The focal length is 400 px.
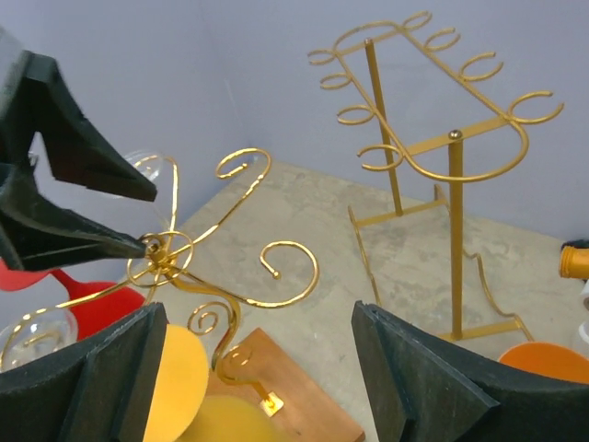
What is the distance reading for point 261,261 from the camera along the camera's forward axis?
2.187 feet

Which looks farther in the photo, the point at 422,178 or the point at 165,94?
the point at 165,94

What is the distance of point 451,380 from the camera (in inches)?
2.96

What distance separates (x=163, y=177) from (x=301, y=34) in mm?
391

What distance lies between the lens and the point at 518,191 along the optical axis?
0.610 meters

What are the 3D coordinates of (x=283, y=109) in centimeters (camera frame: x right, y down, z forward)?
(-2.4, -22.9, 82.3)

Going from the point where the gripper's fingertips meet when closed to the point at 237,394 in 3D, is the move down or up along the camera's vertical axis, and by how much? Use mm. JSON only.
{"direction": "down", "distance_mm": 205}

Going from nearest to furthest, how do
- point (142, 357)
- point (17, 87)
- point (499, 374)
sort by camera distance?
point (499, 374) < point (142, 357) < point (17, 87)

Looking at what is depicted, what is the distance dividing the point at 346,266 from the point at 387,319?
561 mm

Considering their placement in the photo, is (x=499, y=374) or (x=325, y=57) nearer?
(x=499, y=374)

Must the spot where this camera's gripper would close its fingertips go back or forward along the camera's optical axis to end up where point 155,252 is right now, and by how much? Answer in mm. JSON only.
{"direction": "forward", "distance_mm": 153}

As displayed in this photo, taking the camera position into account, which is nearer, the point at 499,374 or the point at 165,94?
the point at 499,374

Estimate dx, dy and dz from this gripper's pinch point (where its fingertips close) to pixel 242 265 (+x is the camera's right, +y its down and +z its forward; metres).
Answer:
(-0.084, 0.054, 0.581)

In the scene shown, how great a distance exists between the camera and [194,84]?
820mm

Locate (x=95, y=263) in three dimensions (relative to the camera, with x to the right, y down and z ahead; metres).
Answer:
(-0.413, 0.089, 0.794)

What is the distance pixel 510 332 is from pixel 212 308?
441 millimetres

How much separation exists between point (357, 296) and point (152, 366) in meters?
0.521

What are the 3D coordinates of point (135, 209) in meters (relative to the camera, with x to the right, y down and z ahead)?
(-0.327, -0.023, 0.798)

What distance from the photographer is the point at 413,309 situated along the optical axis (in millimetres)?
583

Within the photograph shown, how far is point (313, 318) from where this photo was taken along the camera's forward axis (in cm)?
61.3

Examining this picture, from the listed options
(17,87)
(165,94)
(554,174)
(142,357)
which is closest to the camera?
(142,357)

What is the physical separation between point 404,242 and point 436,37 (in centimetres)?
30.9

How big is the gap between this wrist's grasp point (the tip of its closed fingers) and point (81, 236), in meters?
0.153

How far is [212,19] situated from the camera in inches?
30.89

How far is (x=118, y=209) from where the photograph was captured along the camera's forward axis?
770 millimetres

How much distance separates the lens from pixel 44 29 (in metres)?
0.595
